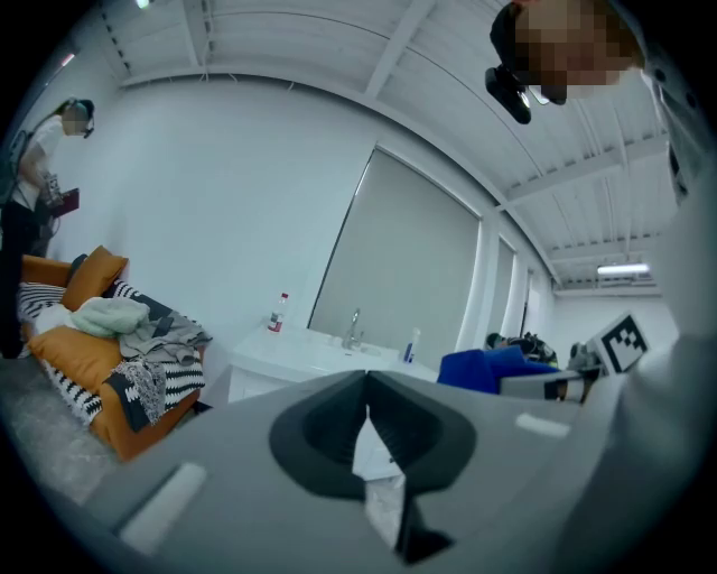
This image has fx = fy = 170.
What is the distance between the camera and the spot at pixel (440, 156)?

1.48 m

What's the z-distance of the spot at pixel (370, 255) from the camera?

1.33 m

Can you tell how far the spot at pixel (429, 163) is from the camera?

1.43 m

